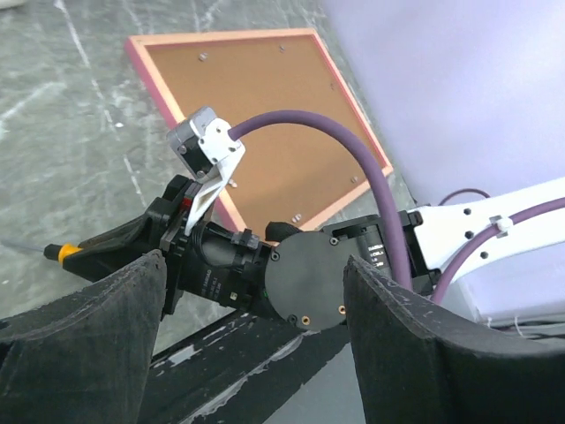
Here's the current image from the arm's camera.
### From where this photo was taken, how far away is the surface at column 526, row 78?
27.9 inches.

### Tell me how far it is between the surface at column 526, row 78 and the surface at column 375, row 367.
31.2 inches.

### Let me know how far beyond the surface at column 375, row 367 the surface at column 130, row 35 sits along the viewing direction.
14.6 inches.

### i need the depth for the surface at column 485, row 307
34.2 inches.

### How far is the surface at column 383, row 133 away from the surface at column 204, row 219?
28.9 inches.

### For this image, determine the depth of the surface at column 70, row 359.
3.0 inches.

